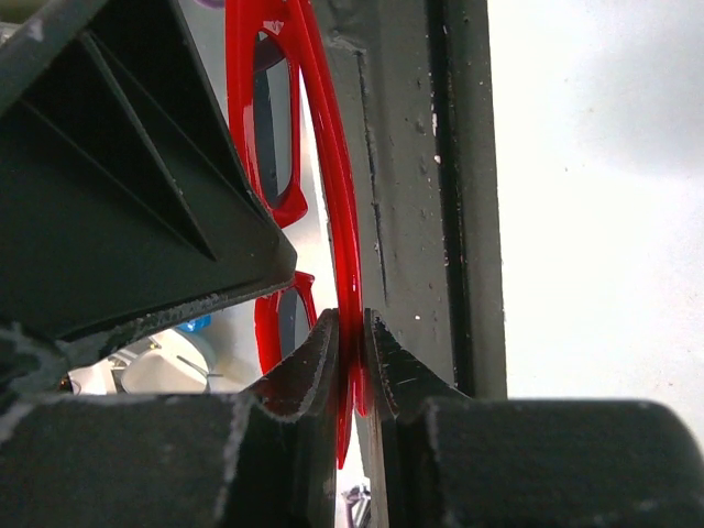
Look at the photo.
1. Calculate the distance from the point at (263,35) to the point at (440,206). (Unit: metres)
0.212
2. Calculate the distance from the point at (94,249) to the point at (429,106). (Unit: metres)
0.275
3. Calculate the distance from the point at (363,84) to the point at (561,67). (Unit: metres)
0.146
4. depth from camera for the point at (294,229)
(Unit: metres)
0.434
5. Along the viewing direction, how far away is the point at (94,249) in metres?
0.070
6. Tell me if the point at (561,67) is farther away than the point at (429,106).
no
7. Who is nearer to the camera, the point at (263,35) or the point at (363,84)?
point at (263,35)
